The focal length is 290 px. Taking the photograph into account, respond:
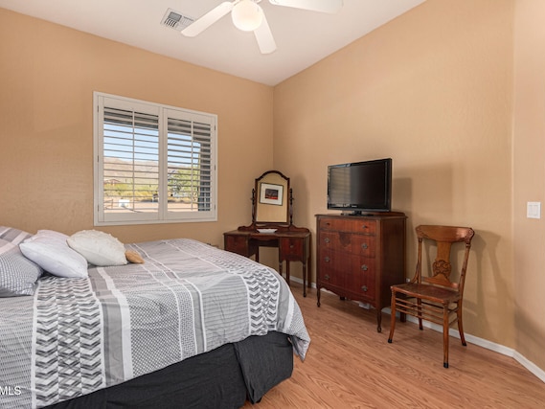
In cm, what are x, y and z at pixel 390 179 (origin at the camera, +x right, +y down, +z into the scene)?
(111, -24, 283)

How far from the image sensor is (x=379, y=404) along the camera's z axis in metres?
1.74

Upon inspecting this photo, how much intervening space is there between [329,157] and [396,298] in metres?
1.97

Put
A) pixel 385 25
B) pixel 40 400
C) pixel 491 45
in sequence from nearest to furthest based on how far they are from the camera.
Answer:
pixel 40 400, pixel 491 45, pixel 385 25

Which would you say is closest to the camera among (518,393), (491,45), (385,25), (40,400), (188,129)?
(40,400)

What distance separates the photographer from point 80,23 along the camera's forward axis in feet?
9.99

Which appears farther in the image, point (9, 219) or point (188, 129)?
point (188, 129)

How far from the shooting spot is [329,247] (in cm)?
324

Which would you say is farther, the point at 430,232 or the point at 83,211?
the point at 83,211

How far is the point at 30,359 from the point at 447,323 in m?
2.43

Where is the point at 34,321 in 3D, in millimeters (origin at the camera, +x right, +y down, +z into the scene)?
(-955, 469, 1137)

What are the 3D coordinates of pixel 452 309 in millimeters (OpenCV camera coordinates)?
(1384, 813, 2334)

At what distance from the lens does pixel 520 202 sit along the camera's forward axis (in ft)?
7.37

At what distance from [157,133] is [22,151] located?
4.58 feet

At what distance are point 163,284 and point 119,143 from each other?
8.27 ft

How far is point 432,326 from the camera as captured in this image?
2.79 metres

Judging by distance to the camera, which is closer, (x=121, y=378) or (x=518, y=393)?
(x=121, y=378)

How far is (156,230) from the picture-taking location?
3.70 m

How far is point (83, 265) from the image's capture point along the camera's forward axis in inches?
69.0

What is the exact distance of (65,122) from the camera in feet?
10.2

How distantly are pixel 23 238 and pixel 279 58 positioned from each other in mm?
3410

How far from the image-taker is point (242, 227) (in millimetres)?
4285

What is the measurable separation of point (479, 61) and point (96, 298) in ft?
10.5
